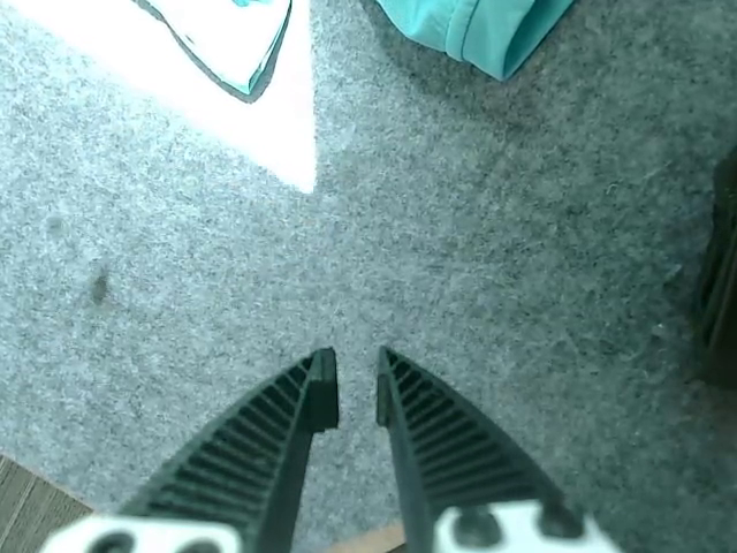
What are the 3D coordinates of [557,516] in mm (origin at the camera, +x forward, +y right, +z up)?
(71, 26, -33)

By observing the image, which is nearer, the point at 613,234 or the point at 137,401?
the point at 613,234

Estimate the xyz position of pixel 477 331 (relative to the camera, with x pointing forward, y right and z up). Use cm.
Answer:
(24.1, 5.1, -2.5)

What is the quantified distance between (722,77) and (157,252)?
0.880 ft

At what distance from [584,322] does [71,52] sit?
0.894 ft

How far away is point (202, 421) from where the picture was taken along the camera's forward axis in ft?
0.842

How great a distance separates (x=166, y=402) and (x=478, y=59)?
21.3 centimetres

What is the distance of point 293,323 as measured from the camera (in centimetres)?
24.9

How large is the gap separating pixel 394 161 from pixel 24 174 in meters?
0.181

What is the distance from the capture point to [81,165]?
9.96 inches

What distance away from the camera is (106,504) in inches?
10.38

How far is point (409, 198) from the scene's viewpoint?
240 millimetres

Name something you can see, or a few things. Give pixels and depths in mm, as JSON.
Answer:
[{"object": "teal shirt", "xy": [484, 28], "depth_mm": 196}]

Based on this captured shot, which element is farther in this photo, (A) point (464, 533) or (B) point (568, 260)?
(B) point (568, 260)

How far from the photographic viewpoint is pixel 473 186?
237 millimetres

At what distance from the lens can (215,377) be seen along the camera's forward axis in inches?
10.03

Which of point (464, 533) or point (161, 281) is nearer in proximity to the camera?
point (464, 533)

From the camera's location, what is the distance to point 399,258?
243 millimetres
